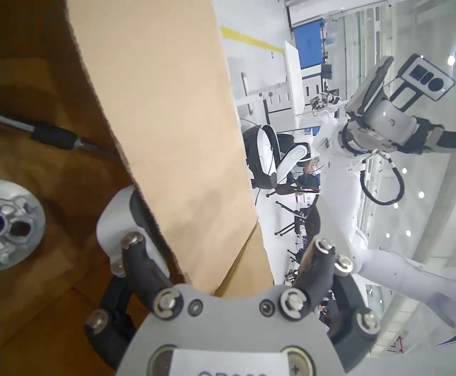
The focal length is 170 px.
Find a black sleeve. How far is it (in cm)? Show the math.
Location: (53, 138)
Endpoints: (51, 145), (57, 126)
Apparent size = sqrt((57 - 51)^2 + (145 - 126)^2) = 20 px
Physical size: about 1.8 cm
Depth = focal length * physical size / apparent size = 170 * 1.8 / 20 = 15.3 cm
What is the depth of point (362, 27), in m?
4.921
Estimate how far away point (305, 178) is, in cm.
264.7
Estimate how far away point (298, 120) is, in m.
1.403
